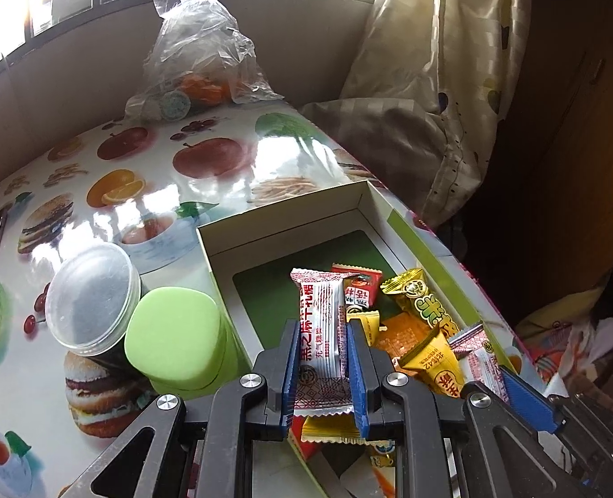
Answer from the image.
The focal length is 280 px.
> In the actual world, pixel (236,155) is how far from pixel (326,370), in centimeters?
It's about 26.5 cm.
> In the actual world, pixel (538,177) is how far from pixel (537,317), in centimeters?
It's about 43.0 cm.
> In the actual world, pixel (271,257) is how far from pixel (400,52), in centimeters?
It's about 58.4 cm.
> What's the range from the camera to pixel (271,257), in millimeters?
Close to 212 mm.
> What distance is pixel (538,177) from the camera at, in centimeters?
It's roughly 55.5 cm from the lens.
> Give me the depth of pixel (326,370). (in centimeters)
10.4 cm, roughly.
